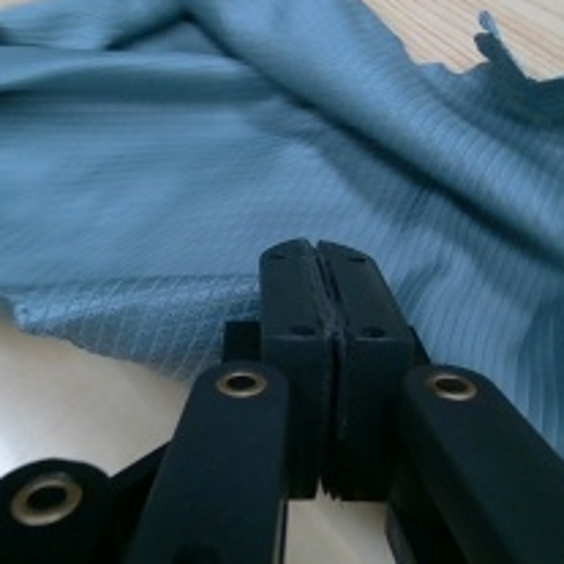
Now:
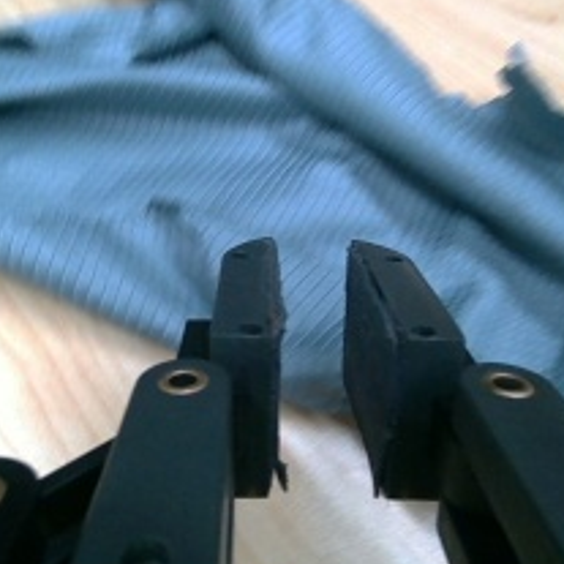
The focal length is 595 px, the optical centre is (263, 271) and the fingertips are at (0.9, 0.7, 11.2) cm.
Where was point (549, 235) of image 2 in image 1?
[516, 210]
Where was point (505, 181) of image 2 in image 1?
[473, 156]
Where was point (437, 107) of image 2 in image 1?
[407, 80]
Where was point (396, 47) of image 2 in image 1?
[366, 19]
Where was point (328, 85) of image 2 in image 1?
[297, 62]
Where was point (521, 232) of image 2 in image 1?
[490, 207]
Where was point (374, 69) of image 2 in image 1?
[343, 43]
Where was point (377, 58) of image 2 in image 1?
[346, 31]
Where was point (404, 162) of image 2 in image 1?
[374, 138]
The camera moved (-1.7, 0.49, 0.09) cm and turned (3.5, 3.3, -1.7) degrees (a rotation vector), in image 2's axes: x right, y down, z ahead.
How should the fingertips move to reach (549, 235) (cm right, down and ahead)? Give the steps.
Same point in image 1: (516, 210)
Lens distortion: small
Without the rotation = (516, 210) rotated by (-3.5, -3.3, 1.7) degrees = (477, 254)
Disparity in x = 477 − 549 = -72 px
Pixels from centre = 477 − 263 = 214 px
Depth = (focal length × move right − pixels from centre × move ahead) ÷ disparity = (595 × (-1.7) − 214 × 0.09) ÷ (-72) = (-1011.5 − 19.26) ÷ (-72) = -1030.76 ÷ (-72) = 14.3 cm
Right of the camera = (x − centre x) × depth ÷ focal length = (549 − 263) × 14.3 ÷ 595 = 6.9 cm
Down from the camera = (y − centre y) × depth ÷ focal length = (235 − 271) × 14.3 ÷ 595 = -0.9 cm
Offset = (right, down, depth) − fingertips = (6.9, -0.9, 14.3) − (0.9, 0.7, 11.2) = (6.0, -1.6, 3.1) cm
Between the fingers? no
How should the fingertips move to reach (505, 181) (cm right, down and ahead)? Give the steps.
Same point in image 1: (473, 156)
Lens distortion: small
Without the rotation = (473, 156) rotated by (-3.5, -3.3, 1.7) degrees = (436, 201)
Disparity in x = 436 − 505 = -69 px
Pixels from centre = 436 − 263 = 173 px
Depth = (focal length × move right − pixels from centre × move ahead) ÷ disparity = (595 × (-1.7) − 173 × 0.09) ÷ (-69) = (-1011.5 − 15.57) ÷ (-69) = -1027.07 ÷ (-69) = 14.9 cm
Right of the camera = (x − centre x) × depth ÷ focal length = (505 − 263) × 14.9 ÷ 595 = 6.1 cm
Down from the camera = (y − centre y) × depth ÷ focal length = (181 − 271) × 14.9 ÷ 595 = -2.3 cm
Offset = (right, down, depth) − fingertips = (6.1, -2.3, 14.9) − (0.9, 0.7, 11.2) = (5.2, -3.0, 3.7) cm
Between the fingers? no
